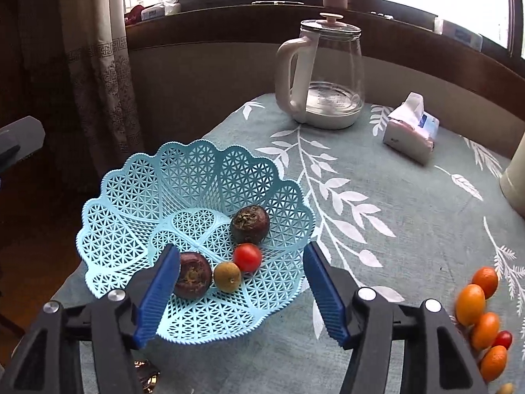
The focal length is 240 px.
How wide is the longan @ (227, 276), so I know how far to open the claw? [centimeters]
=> 2.4 centimeters
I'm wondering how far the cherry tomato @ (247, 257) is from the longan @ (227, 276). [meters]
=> 0.026 meters
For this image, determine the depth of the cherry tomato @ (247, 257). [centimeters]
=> 21.0 centimeters
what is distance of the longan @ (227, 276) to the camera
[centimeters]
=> 19.5 centimeters
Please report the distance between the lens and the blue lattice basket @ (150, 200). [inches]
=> 10.1 inches
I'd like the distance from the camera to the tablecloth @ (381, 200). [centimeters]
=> 27.6 centimeters
